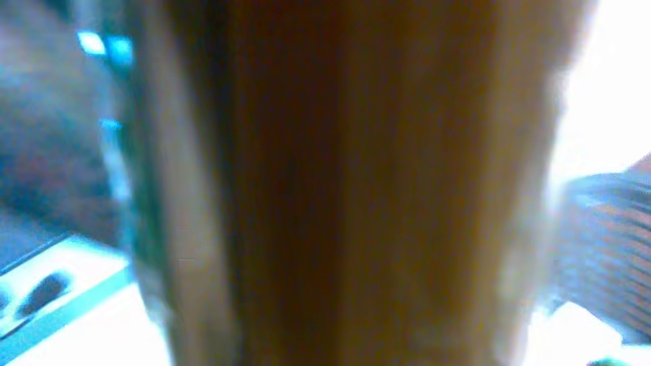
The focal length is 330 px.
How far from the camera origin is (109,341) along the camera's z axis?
0.409m

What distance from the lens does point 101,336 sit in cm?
40.9

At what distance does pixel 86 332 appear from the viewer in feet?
1.344
